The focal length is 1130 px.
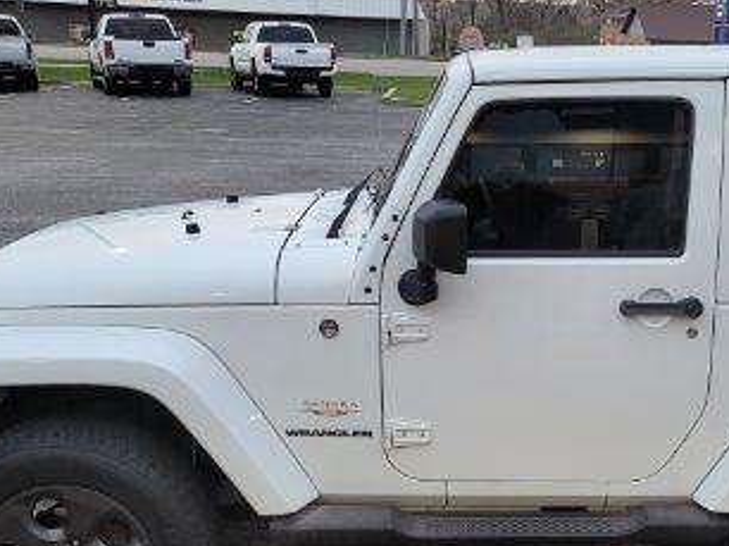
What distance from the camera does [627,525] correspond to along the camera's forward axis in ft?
11.0

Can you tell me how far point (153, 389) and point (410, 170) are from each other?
978 millimetres

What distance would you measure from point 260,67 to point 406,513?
27.5 m

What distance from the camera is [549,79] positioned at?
130 inches

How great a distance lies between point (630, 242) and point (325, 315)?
3.03ft

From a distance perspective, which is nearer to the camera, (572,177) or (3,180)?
(572,177)

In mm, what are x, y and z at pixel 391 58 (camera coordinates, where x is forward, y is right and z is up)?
(65386, 1662, 12118)

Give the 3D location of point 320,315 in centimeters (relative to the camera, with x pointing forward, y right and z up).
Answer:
(335, -13, -13)

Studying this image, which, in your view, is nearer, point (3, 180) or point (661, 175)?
point (661, 175)

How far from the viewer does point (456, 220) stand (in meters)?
3.05

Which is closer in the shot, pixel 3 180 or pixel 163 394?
pixel 163 394

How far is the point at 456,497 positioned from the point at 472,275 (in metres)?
0.71

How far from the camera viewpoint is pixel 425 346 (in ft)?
10.9

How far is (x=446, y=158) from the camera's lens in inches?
131

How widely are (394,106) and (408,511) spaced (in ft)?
83.4

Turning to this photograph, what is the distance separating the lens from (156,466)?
136 inches

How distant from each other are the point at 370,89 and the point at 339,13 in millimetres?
39341

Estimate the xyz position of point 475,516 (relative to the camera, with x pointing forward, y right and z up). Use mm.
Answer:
(3457, 343, -756)

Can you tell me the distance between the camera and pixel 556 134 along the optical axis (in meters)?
3.30

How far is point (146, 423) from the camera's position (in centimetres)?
363

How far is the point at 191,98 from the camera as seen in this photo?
29476mm
